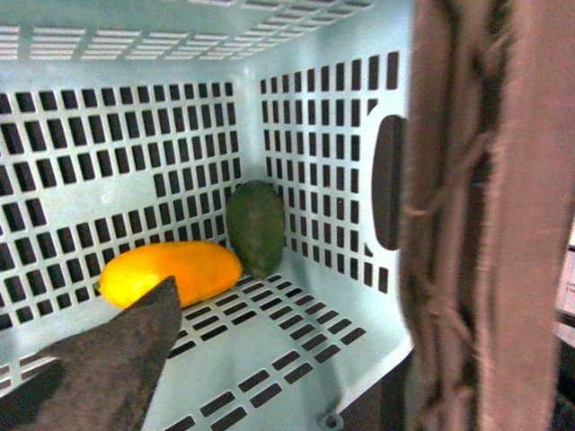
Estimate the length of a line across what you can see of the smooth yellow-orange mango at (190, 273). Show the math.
Actual size ≈ 11.8 cm
Edge pixels: (101, 275), (240, 273)
Apparent size = sqrt((240 - 101)^2 + (275 - 273)^2) = 139 px
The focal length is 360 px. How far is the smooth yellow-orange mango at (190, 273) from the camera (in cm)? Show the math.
Depth = focal length * actual size / apparent size = 360 * 11.8 / 139 = 30.6 cm
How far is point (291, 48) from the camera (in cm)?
29.0
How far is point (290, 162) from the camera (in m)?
0.335
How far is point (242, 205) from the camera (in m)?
0.335
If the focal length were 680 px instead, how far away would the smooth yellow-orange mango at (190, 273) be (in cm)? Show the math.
Depth = focal length * actual size / apparent size = 680 * 11.8 / 139 = 57.7 cm
